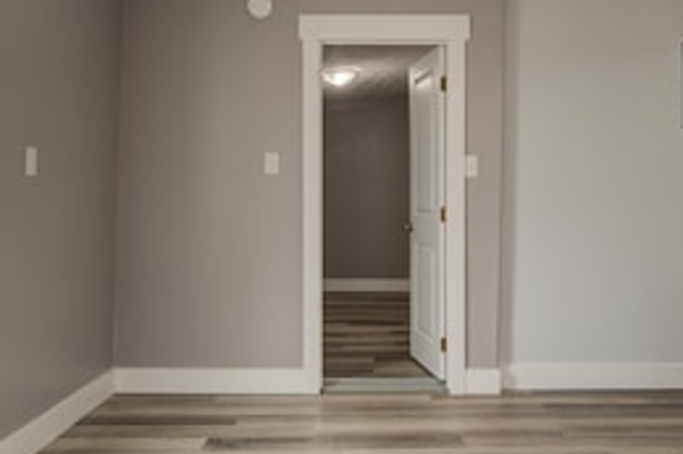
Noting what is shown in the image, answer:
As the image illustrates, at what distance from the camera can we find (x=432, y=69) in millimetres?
4534

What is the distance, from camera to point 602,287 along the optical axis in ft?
14.2

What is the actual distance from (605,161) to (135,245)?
2.72 meters

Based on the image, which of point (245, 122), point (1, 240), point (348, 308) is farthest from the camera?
point (348, 308)

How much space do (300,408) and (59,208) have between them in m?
1.56

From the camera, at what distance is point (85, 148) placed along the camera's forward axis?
386cm

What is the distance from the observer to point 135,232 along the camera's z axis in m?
4.33

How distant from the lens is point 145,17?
4285mm

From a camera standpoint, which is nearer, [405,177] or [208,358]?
[208,358]

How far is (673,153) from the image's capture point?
429 cm

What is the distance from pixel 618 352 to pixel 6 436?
3.16m

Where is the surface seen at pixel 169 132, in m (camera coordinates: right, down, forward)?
(-0.95, -0.53, 4.31)

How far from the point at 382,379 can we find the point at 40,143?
2387 millimetres

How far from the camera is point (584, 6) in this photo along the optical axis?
4290mm

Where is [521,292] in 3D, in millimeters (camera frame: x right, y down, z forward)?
(1049, 376, 4334)

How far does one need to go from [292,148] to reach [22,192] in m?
1.52

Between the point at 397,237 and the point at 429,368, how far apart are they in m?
4.48

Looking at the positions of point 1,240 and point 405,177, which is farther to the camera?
point 405,177

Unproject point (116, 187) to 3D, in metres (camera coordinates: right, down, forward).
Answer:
(-1.23, -0.22, 4.31)

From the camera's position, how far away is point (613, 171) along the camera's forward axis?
430cm

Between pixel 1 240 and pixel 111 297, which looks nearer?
pixel 1 240

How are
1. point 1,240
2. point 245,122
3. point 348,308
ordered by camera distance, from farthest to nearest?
1. point 348,308
2. point 245,122
3. point 1,240

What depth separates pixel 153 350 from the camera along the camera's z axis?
14.3ft
